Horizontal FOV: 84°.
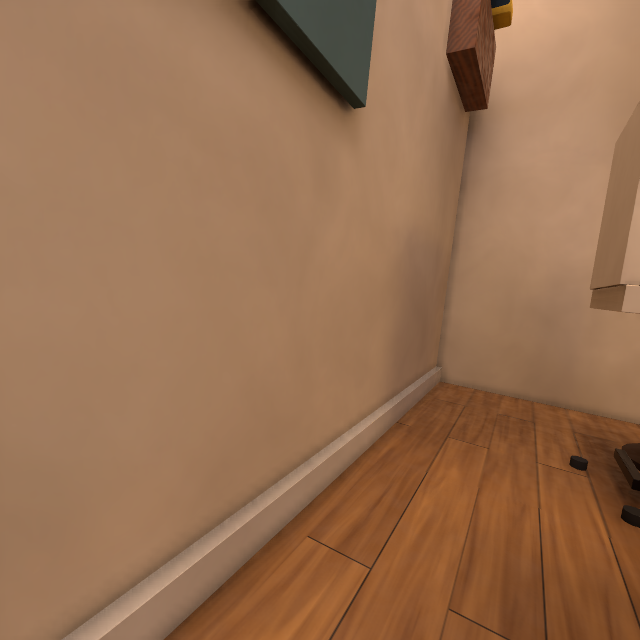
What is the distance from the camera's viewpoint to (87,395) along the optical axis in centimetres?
37.1

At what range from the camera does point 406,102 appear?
1.036 metres

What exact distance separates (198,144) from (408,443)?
3.340 feet

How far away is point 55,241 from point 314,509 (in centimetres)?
68.8

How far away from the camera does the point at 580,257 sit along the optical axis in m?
1.613

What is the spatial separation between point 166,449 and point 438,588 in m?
0.499

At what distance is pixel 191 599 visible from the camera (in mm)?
503

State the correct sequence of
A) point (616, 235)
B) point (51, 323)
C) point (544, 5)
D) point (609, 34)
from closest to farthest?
point (51, 323)
point (616, 235)
point (609, 34)
point (544, 5)

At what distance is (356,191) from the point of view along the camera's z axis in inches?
32.98

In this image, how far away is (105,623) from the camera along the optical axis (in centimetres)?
40.4

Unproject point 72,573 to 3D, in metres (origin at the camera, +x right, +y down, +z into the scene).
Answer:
(-0.265, 0.272, 0.383)

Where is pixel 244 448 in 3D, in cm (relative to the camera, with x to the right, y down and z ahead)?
(-12.8, 21.9, 60.7)

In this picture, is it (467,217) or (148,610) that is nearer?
(148,610)

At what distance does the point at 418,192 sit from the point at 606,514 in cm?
105.0

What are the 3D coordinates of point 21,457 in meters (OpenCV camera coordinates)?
(-0.274, 0.126, 0.327)

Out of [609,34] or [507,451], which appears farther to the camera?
[609,34]

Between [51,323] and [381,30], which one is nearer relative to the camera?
[51,323]

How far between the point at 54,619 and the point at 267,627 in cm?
26.7

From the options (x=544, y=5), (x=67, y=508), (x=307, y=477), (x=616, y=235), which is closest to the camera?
(x=67, y=508)

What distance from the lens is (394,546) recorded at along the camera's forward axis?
67.8cm

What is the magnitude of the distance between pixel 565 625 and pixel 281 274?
709 mm

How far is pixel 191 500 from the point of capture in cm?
51.8

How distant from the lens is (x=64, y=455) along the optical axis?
359 mm
